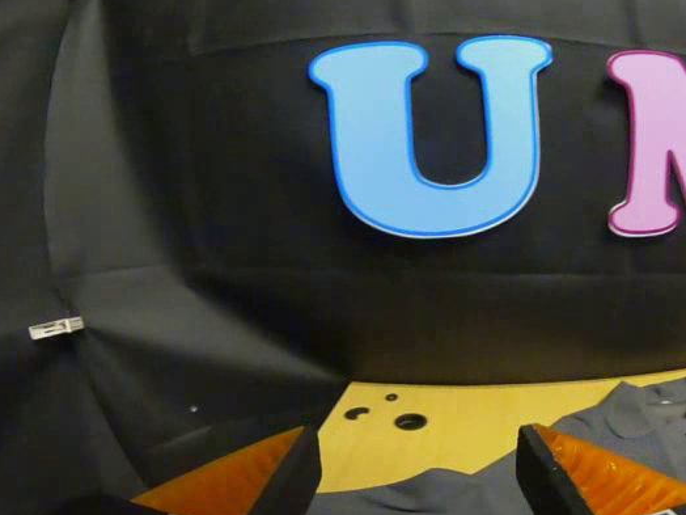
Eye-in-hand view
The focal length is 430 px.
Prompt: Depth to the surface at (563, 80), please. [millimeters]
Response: The surface at (563, 80) sits about 472 mm away.

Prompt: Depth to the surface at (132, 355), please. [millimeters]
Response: The surface at (132, 355) sits about 648 mm away.

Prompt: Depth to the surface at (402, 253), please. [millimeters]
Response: The surface at (402, 253) sits about 613 mm away.

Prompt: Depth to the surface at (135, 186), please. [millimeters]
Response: The surface at (135, 186) sits about 657 mm away.

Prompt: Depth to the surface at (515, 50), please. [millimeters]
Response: The surface at (515, 50) sits about 474 mm away.

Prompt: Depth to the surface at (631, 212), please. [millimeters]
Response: The surface at (631, 212) sits about 492 mm away.

